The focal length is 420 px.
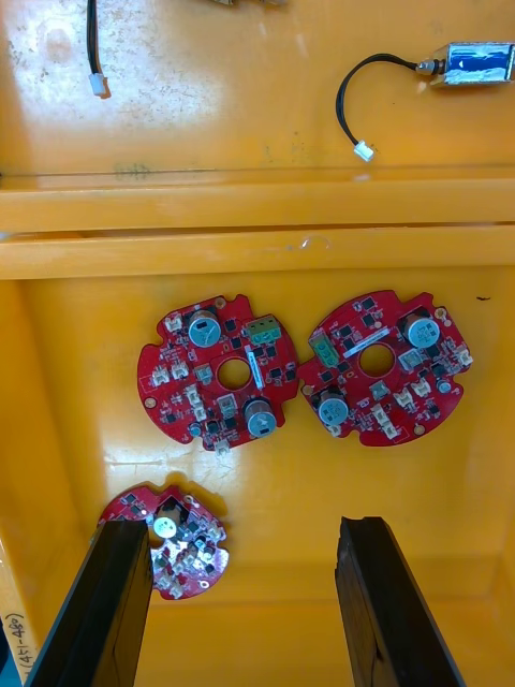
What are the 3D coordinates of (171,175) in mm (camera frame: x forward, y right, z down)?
(209, -38, -78)

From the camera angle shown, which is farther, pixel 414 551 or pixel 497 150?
pixel 414 551

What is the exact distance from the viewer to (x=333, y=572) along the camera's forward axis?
12.25 inches

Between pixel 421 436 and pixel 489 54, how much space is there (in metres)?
0.192

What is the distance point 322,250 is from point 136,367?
0.139 m

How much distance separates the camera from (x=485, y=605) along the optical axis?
0.314 m

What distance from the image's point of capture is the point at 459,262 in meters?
0.160

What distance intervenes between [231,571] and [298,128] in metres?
0.298

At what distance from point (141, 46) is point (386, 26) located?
0.111 metres

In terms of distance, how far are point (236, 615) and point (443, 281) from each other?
0.922 ft

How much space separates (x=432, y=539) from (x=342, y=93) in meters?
0.294

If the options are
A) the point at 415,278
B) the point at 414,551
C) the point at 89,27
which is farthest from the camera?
the point at 414,551

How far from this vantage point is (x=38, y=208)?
153 millimetres

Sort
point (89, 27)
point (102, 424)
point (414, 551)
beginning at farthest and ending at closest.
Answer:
1. point (414, 551)
2. point (102, 424)
3. point (89, 27)

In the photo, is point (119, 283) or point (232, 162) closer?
point (232, 162)

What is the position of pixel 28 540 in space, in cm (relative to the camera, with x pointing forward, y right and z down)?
(23.5, -12.3, 11.7)

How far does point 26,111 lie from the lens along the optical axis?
19.9cm

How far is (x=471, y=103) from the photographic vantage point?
19.8 centimetres

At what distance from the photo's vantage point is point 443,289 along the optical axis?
0.758ft

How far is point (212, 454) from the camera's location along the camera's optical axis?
27.1cm

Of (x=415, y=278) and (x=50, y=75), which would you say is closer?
(x=50, y=75)

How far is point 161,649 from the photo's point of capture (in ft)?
0.973

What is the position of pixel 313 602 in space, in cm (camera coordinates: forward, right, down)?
(32.0, 5.1, 20.7)
